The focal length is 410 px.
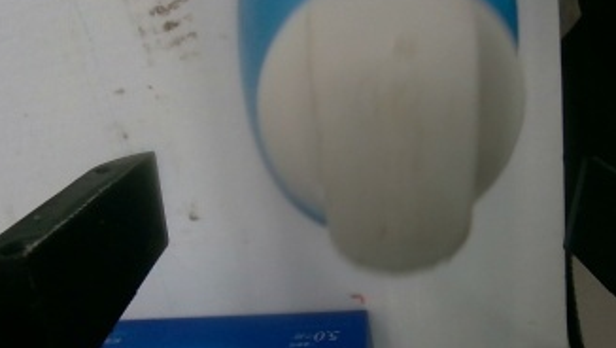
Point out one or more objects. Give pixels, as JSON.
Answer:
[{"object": "white cap", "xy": [393, 110]}]

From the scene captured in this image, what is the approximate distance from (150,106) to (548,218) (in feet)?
0.913

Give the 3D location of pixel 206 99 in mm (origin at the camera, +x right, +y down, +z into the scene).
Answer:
(-68, -50, 276)

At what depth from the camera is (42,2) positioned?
10.75 inches

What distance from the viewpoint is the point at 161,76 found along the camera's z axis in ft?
0.905

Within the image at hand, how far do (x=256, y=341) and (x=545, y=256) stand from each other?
205 millimetres

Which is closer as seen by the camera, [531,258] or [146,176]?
[146,176]

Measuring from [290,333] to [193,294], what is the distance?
3.35 inches

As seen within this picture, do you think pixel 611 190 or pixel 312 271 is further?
pixel 312 271

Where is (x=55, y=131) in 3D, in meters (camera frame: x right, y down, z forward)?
(-0.184, -0.031, 0.301)

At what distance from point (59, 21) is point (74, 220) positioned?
268 millimetres

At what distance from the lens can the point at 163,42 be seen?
268 millimetres

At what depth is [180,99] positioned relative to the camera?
279 millimetres

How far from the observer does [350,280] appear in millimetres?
300

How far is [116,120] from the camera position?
11.45 inches

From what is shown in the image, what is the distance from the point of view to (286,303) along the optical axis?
1.031 ft

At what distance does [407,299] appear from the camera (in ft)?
0.978

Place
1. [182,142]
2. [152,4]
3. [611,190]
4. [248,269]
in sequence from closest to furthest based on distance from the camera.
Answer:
[611,190], [152,4], [182,142], [248,269]
